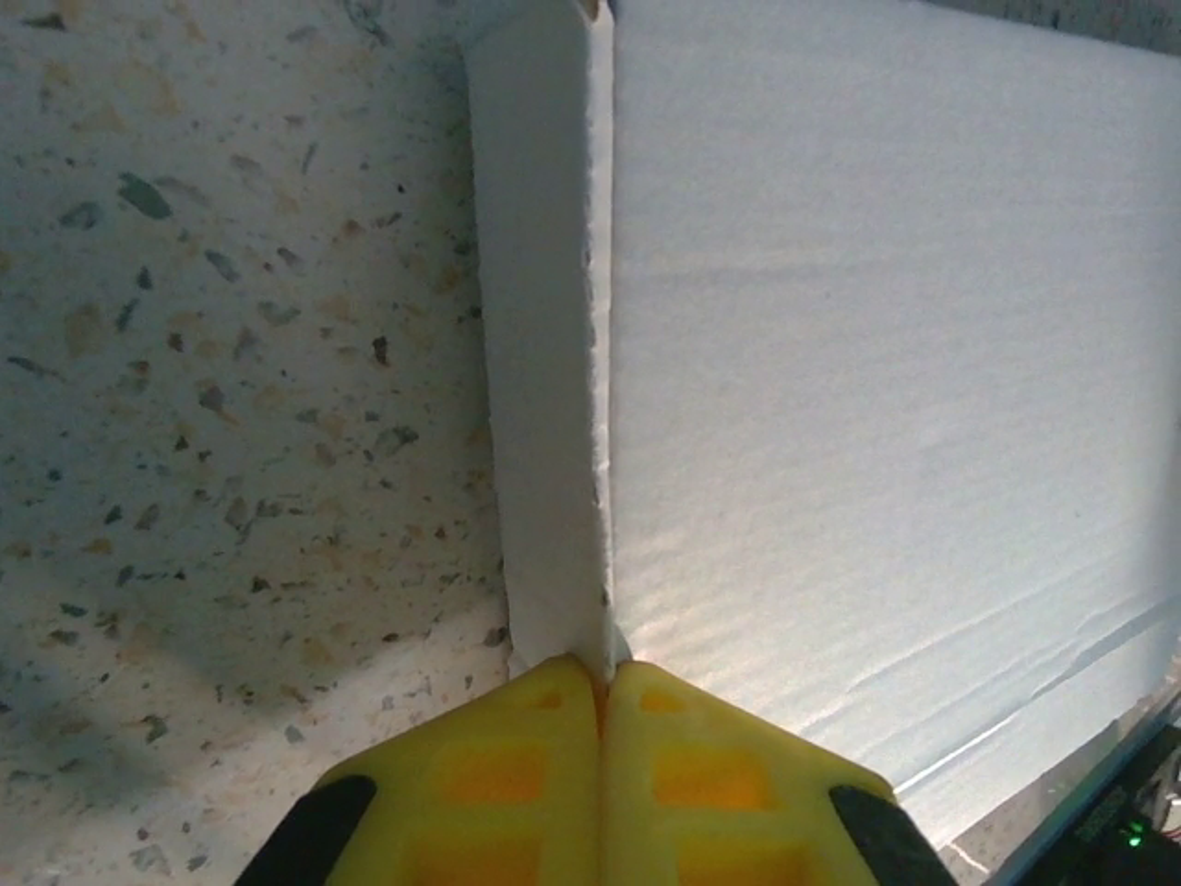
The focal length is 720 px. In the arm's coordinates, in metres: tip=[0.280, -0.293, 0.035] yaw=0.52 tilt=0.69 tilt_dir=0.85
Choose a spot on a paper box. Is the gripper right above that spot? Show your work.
Paper box: at (831, 263)
Going straight down, the gripper lands at: (519, 640)
Error right in the picture ≈ 0.032 m
Error up in the picture ≈ 0.056 m
Picture right, in the arm's axes = (cos(yaw), sin(yaw)) = (cos(0.52), sin(0.52)) = (0.868, 0.497)
Picture up, in the arm's axes = (-sin(yaw), cos(yaw)) = (-0.497, 0.868)
Move = error right × picture right + error up × picture up = 0.032 × (0.868, 0.497) + 0.056 × (-0.497, 0.868) = (0.000, 0.065) m
Goal = tip + move = (0.280, -0.293) + (0.000, 0.065) = (0.280, -0.228) m
Length of the move = √(0.000² + 0.065²) = 0.065 m
Lined up (within 0.02 m)? 0.065 ≥ 0.02, so no
